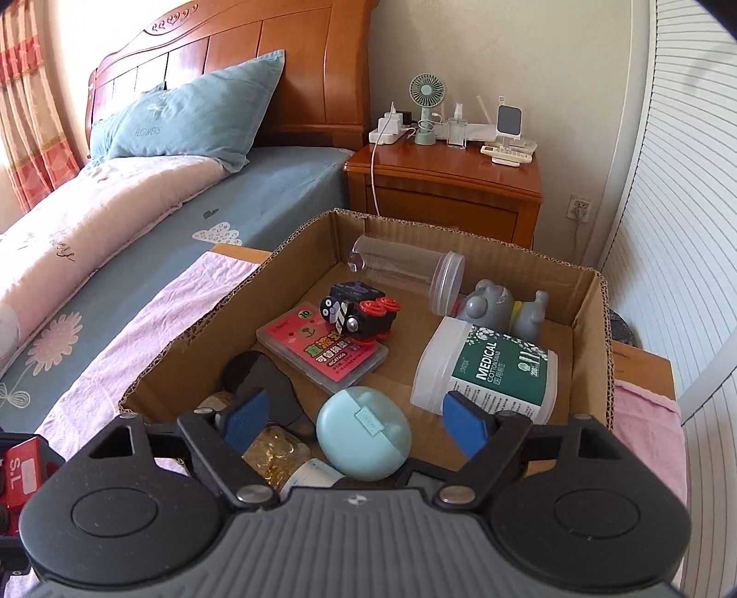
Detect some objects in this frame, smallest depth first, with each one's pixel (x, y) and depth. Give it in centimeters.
- clear bottle: [283, 461]; 16.4 cm
- light blue round case: [362, 433]; 17.5 cm
- black and red toy: [359, 311]; 23.2 cm
- gray elephant toy: [491, 305]; 23.5 cm
- black plastic object: [249, 370]; 23.6 cm
- clear plastic cylinder: [437, 276]; 25.9 cm
- cardboard box: [305, 267]; 30.1 cm
- wooden nightstand: [438, 184]; 72.4 cm
- green desk fan: [427, 90]; 76.8 cm
- blue pillow: [219, 115]; 77.9 cm
- clear bottle: [457, 126]; 81.3 cm
- blue pillow: [103, 132]; 116.5 cm

